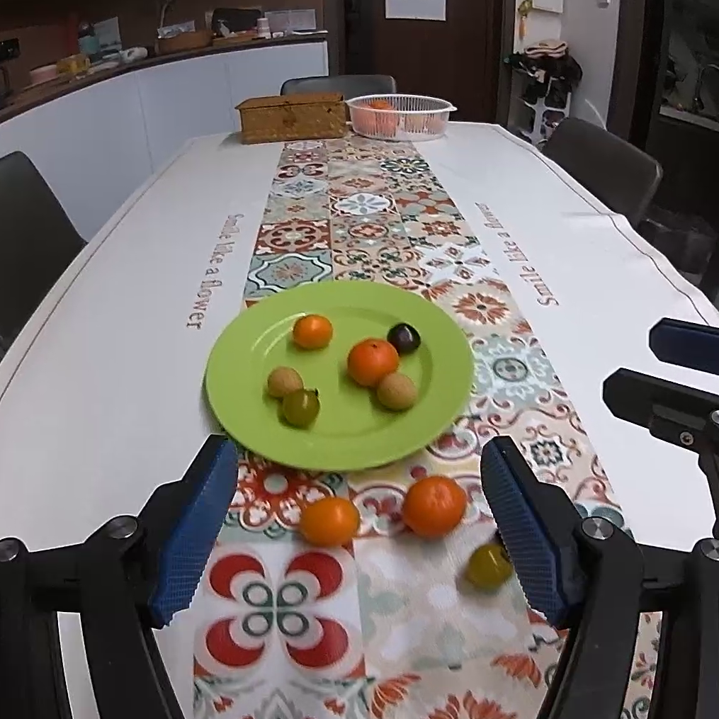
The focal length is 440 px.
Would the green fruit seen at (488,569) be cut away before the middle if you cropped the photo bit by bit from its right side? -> Yes
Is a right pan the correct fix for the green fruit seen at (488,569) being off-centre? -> Yes
